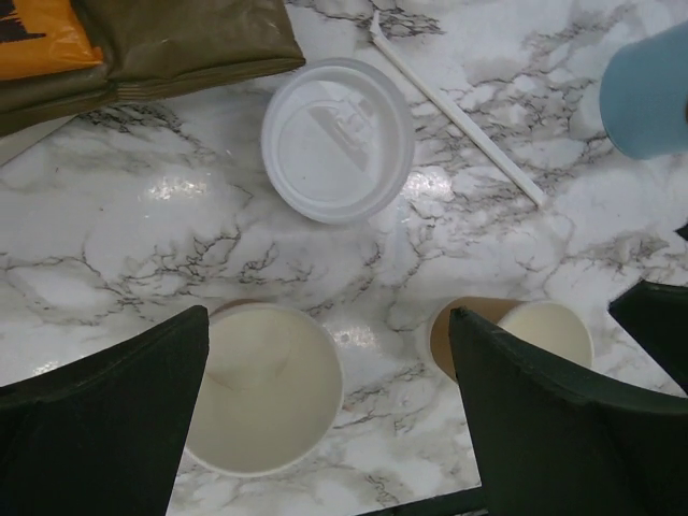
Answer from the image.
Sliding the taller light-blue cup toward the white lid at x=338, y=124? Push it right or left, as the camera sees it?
Left.
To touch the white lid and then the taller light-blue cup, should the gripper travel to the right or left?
Right.
